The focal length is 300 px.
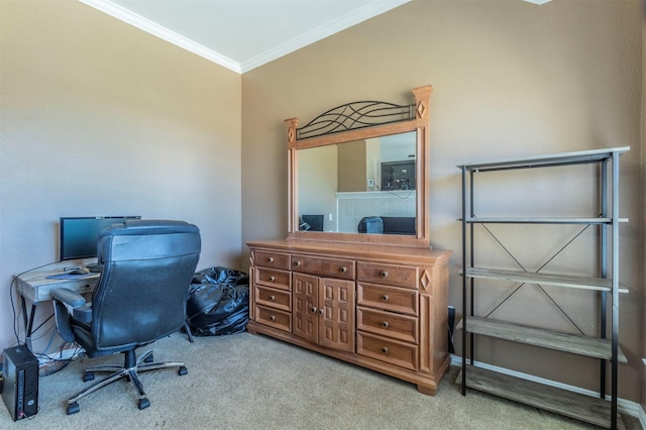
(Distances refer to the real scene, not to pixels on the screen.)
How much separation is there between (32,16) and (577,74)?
395cm

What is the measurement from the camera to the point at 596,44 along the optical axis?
6.04 feet

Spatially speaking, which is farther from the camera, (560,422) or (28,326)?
(28,326)

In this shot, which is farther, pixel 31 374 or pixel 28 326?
pixel 28 326

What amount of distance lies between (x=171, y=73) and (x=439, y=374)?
12.2 ft

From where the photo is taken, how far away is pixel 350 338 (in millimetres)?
2227

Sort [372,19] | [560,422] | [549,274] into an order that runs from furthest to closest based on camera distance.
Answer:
[372,19] > [549,274] > [560,422]

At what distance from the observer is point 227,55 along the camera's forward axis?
11.8 feet

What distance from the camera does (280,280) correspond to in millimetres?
2678

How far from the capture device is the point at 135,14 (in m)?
2.83

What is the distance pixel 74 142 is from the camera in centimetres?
252

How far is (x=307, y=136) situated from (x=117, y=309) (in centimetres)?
223

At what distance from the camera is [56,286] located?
1.95 m

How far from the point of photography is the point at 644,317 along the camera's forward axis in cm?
171

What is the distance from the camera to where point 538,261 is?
202 centimetres

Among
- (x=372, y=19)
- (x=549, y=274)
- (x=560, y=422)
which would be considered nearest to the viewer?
(x=560, y=422)

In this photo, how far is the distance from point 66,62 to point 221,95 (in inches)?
59.2

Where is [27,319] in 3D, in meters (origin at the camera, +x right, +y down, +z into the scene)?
(-2.25, 0.80, 2.27)

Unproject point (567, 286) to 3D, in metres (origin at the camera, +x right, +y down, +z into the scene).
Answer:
(1.36, 0.40, 1.66)

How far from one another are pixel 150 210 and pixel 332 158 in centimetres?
191

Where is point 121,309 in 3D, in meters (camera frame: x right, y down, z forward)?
(-1.16, 0.54, 1.72)

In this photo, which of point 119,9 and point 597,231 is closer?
point 597,231

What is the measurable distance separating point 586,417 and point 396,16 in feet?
10.1
